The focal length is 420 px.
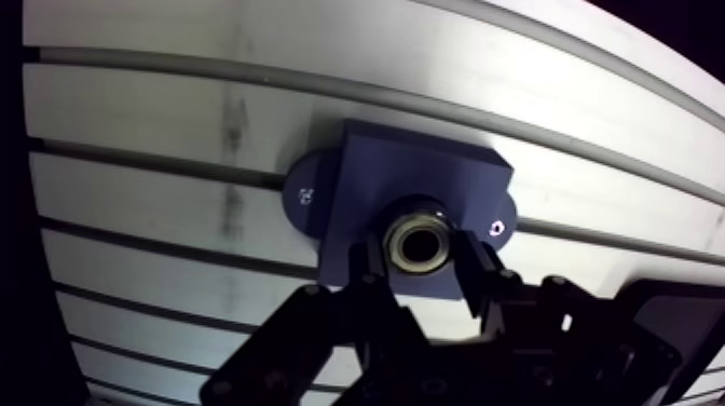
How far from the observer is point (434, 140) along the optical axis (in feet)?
0.589

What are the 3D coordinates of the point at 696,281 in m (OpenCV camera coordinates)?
(0.294, 0.062, 0.252)

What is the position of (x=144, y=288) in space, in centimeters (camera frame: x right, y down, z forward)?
(-12.2, 4.9, 22.4)

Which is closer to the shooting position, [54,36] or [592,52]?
[54,36]

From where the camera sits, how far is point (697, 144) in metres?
0.193

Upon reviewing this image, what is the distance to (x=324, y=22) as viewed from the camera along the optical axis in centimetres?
16.3

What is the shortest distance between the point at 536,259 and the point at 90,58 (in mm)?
268

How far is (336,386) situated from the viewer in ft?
0.893

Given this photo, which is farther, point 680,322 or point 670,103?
point 680,322

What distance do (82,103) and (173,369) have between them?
189 millimetres

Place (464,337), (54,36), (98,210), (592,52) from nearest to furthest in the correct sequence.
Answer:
(54,36) → (592,52) → (98,210) → (464,337)

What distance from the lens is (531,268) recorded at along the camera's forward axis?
22.8 centimetres

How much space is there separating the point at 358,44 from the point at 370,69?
0.48 inches

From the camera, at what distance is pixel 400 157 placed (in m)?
0.168

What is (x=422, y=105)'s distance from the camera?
0.613 ft

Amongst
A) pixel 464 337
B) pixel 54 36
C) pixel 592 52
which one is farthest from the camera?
pixel 464 337

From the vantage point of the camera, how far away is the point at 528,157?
195 mm

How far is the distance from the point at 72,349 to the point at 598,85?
0.385 meters

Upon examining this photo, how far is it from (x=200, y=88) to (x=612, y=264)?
0.873 feet

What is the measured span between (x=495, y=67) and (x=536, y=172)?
0.061 m

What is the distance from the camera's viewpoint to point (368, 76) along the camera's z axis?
175 mm

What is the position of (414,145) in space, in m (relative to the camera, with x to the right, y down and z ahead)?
(0.028, -0.026, 0.168)

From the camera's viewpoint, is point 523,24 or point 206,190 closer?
point 523,24
